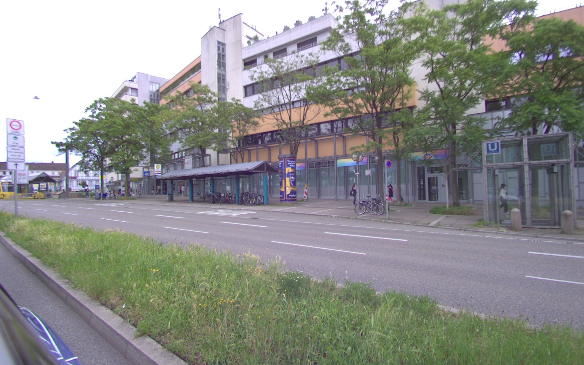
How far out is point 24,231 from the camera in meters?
8.48

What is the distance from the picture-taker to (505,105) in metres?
29.3

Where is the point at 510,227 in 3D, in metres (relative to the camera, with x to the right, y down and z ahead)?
(8.70, 1.75, 11.85)

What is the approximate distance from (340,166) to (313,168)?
5181mm

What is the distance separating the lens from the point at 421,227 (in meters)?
13.0

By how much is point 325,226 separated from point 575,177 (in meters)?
9.36

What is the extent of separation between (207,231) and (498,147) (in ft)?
39.1

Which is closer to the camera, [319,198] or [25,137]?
[25,137]

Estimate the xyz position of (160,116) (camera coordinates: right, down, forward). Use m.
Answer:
(-17.20, -8.56, 40.94)

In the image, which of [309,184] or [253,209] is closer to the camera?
[253,209]

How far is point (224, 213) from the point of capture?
2147 cm

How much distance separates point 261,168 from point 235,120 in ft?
32.8

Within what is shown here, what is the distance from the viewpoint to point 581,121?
1235cm

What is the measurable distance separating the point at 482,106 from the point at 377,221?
19.2 m

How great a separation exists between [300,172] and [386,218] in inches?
769

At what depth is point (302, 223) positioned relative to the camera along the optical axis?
15028 millimetres

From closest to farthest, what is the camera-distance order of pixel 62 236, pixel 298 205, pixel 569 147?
pixel 62 236 < pixel 569 147 < pixel 298 205

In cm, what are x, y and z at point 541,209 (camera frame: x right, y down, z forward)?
(1296, 139, 1548)

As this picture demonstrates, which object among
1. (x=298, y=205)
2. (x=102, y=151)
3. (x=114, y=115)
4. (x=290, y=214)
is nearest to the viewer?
(x=290, y=214)

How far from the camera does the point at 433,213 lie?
17.8m

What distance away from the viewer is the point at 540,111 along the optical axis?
13.0 meters

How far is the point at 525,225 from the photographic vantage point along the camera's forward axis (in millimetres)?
11601

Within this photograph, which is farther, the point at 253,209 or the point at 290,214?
the point at 253,209
